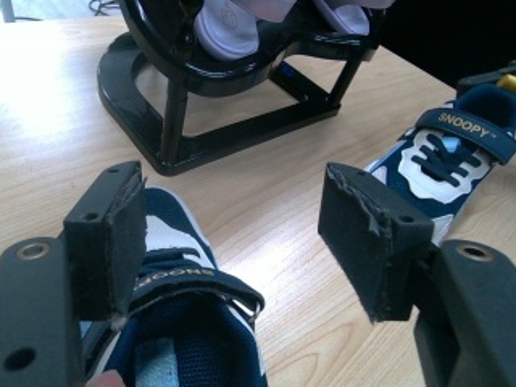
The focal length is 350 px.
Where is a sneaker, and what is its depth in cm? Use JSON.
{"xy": [432, 168], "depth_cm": 31.7}
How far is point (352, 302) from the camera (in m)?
0.267
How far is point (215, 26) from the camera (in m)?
0.256
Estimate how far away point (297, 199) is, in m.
0.330
